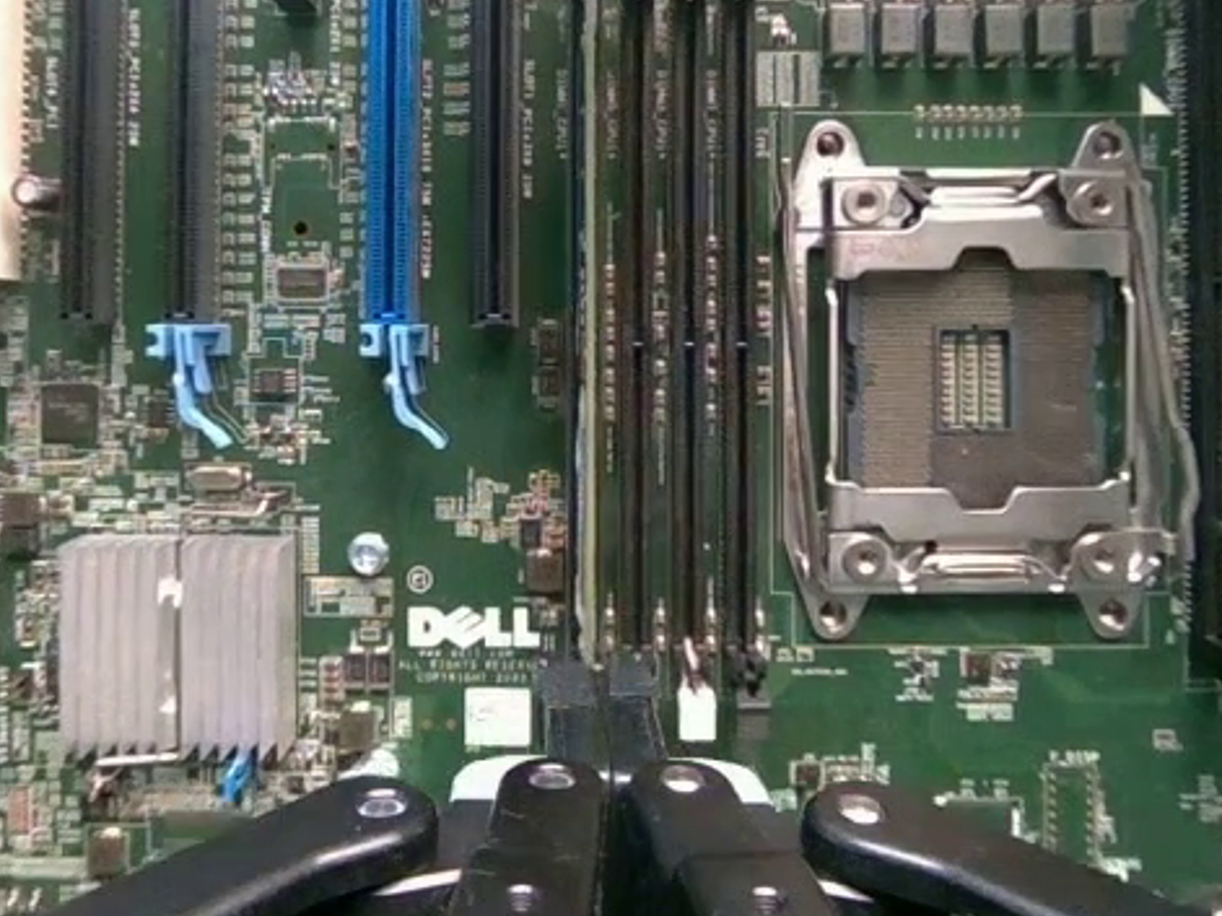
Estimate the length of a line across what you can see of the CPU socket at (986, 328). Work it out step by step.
Real size ~ 8.4 cm
Edge pixels: (985, 173), (989, 594)
Apparent size = sqrt((989 - 985)**2 + (594 - 173)**2) = 421 px
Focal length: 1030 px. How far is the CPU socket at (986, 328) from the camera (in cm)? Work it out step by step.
Distance = focal length * real size / apparent size = 1030 * 8.4 / 421 = 20.6 cm
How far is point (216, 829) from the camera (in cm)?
20.7
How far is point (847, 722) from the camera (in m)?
0.206
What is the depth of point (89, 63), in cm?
20.1
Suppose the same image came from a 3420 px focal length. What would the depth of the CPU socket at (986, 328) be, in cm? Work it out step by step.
Distance = focal length * real size / apparent size = 3420 * 8.4 / 421 = 68.2 cm
